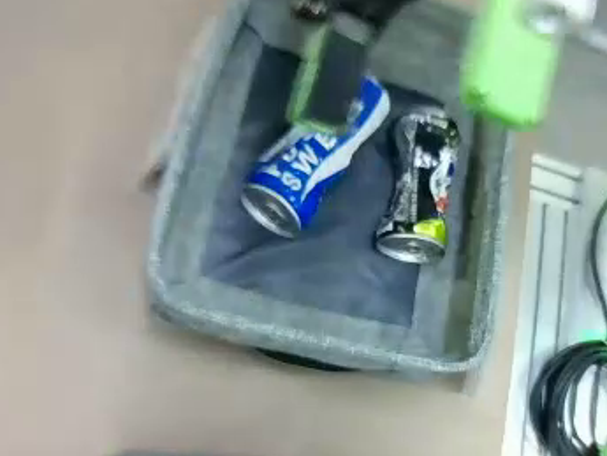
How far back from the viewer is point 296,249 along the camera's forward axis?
0.425 m

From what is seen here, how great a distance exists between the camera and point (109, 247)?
42.6cm

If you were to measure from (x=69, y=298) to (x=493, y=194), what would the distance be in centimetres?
29.5

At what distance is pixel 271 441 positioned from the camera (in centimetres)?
39.7

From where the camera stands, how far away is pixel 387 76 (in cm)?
47.0

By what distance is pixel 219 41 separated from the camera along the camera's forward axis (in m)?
0.382

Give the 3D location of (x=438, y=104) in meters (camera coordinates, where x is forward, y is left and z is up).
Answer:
(0.465, -0.099, 0.094)

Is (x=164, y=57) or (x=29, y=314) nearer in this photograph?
(x=29, y=314)

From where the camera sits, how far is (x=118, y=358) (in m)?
0.406

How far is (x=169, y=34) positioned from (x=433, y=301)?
28.2cm

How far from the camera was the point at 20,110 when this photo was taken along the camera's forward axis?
45.2 centimetres

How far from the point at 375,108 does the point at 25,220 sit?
0.260 metres

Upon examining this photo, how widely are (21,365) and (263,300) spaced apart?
17.3 centimetres

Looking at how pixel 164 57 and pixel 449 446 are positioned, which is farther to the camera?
pixel 164 57

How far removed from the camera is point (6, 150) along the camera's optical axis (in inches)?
17.42

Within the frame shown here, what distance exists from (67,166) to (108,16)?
0.128 meters

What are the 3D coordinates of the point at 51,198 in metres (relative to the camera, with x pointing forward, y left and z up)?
(0.434, 0.180, 0.025)

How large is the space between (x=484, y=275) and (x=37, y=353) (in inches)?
11.88

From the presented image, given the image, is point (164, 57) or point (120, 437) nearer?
point (120, 437)

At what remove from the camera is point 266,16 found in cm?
45.3

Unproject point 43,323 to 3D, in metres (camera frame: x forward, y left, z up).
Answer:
(0.410, 0.180, -0.060)
